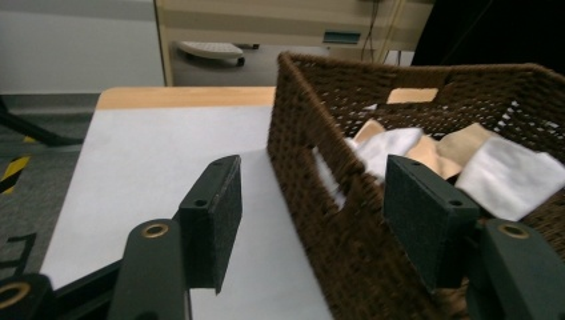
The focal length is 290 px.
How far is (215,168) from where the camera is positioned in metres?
0.092

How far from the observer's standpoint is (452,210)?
0.069 m

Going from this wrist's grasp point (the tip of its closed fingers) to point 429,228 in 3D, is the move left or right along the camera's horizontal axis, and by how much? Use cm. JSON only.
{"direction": "right", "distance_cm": 3.0}

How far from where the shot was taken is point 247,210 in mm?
292

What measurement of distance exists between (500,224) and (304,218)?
20.0cm

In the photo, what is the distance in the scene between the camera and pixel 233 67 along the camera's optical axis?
197.8 centimetres

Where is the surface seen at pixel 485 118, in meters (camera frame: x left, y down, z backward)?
(-0.311, -0.065, -0.439)

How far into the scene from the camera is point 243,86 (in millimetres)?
1802

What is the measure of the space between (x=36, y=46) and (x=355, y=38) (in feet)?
4.899

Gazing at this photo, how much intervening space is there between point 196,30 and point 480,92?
128.8cm

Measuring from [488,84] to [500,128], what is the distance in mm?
95

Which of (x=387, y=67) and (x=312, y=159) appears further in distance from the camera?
(x=387, y=67)

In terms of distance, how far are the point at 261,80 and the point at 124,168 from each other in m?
1.671

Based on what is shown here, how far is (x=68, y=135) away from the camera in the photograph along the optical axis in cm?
123.3

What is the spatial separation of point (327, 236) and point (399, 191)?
0.452ft

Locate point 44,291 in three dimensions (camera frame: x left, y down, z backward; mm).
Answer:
(43, 24, -52)

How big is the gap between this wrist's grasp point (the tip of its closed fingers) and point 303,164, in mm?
146

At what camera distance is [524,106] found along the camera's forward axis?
41.8 cm

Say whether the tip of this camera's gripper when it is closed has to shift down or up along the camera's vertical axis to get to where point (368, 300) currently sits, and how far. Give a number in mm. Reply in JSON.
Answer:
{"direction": "down", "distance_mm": 82}

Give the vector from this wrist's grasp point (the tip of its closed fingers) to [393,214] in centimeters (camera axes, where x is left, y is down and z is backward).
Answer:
(-2.8, 1.1, 1.6)

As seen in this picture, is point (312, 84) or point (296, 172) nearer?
point (296, 172)

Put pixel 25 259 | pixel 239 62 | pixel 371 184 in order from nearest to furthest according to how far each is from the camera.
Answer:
pixel 371 184, pixel 25 259, pixel 239 62

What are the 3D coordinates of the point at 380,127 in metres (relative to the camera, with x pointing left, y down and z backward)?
(-0.124, -0.042, -0.366)

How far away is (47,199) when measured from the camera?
1.002 m

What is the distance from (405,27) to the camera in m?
1.640

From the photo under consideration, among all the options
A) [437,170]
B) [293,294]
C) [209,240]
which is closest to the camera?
[209,240]

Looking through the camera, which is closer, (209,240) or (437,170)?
(209,240)
